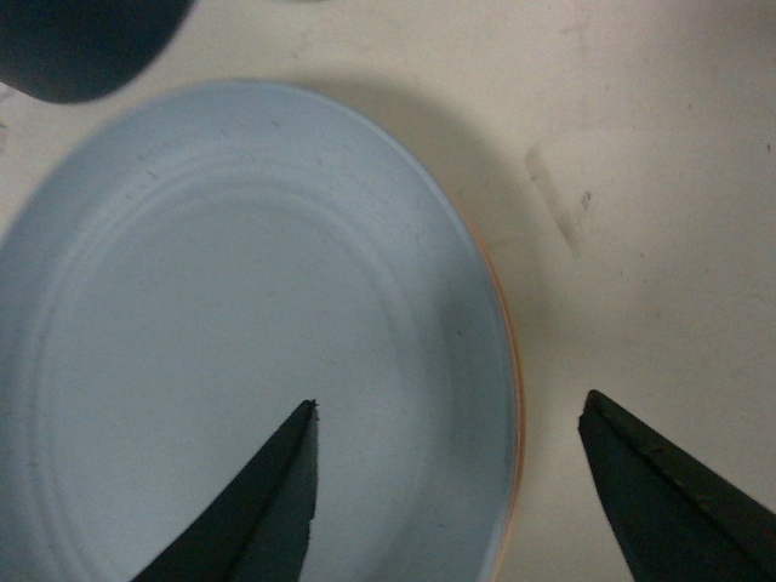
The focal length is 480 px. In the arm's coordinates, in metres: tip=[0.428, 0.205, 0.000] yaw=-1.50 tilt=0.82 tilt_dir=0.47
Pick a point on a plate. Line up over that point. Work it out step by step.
Plate: at (240, 255)
Spot straight below the gripper: (470, 405)
Offset right in the picture ≈ -0.094 m
Offset up in the picture ≈ 0.057 m
Picture right, in the arm's axes = (cos(yaw), sin(yaw)) = (cos(-1.50), sin(-1.50)) = (0.071, -0.997)
Picture up, in the arm's axes = (-sin(yaw), cos(yaw)) = (0.997, 0.071)
Move = offset right × picture right + offset up × picture up = -0.094 × (0.071, -0.997) + 0.057 × (0.997, 0.071) = (0.050, 0.098) m
Goal = tip + move = (0.428, 0.205) + (0.050, 0.098) = (0.478, 0.303) m
Length of the move = √(0.050² + 0.098²) = 0.110 m
Lined up before moving (within 0.02 m)? 0.110 ≥ 0.02, so no
